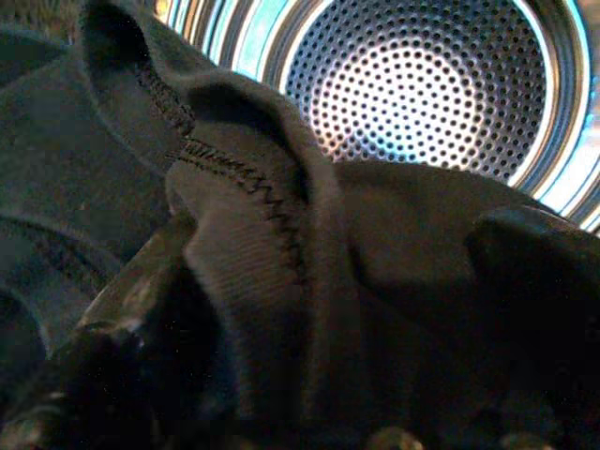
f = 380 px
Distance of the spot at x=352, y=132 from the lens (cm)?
50.0 cm
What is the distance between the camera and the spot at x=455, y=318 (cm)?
8.8 cm
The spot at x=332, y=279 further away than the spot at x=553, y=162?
no
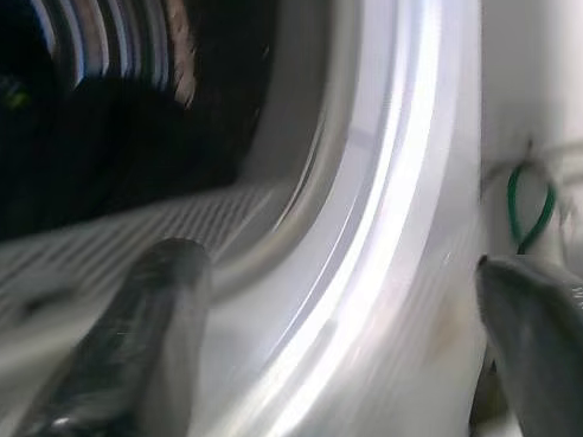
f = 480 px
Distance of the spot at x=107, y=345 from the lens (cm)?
6.3 cm
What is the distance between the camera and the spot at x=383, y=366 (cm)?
24.0 cm
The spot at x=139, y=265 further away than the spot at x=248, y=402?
no
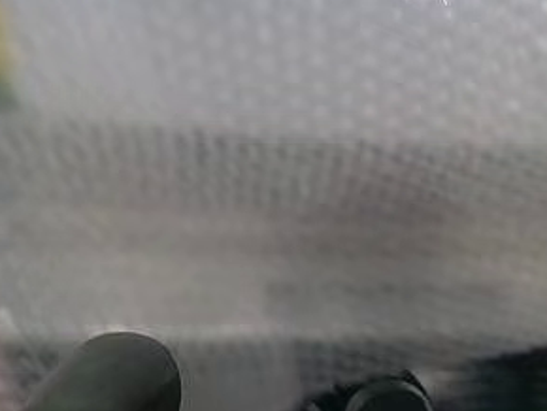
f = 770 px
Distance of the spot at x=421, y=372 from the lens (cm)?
36.6 cm
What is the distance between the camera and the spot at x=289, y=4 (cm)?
23.7 cm
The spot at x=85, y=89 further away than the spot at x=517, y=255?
no
